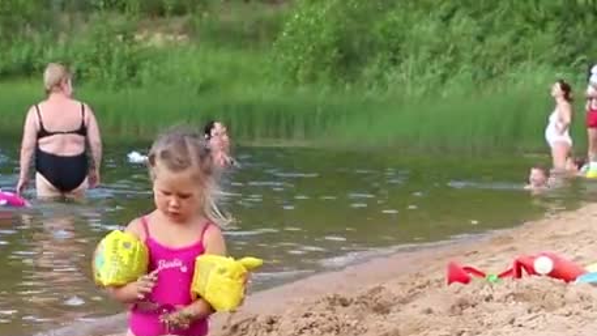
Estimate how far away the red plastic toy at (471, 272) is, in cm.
745.7
